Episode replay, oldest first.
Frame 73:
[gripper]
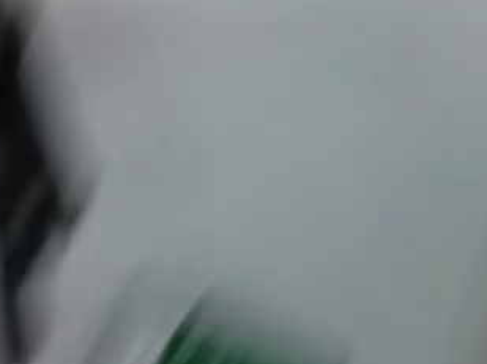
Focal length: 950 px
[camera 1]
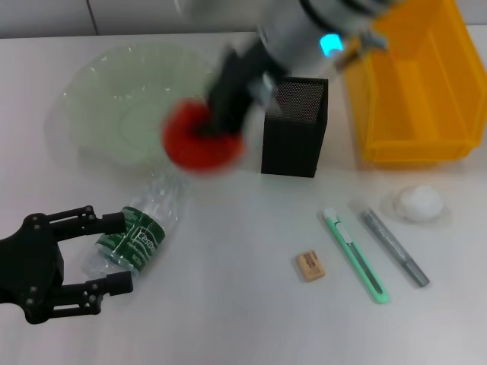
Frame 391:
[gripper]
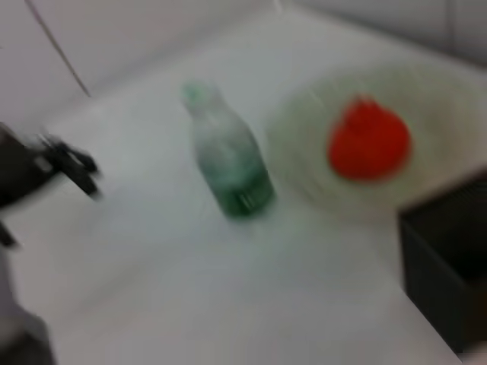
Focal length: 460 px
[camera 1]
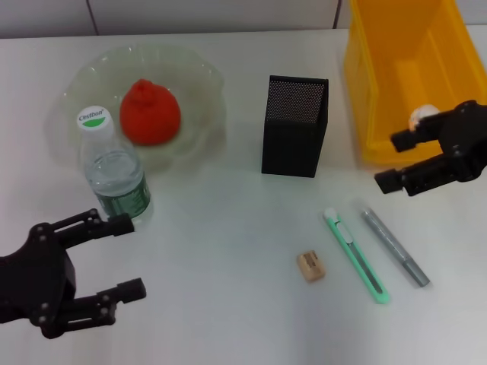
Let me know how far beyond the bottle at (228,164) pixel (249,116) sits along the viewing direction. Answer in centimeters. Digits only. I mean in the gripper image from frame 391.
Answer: 22.0
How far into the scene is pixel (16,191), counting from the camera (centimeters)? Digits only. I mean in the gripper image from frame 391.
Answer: 39.9
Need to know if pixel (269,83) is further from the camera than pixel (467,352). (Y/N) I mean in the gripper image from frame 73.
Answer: Y
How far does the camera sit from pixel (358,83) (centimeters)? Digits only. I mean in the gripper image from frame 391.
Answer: 58.4
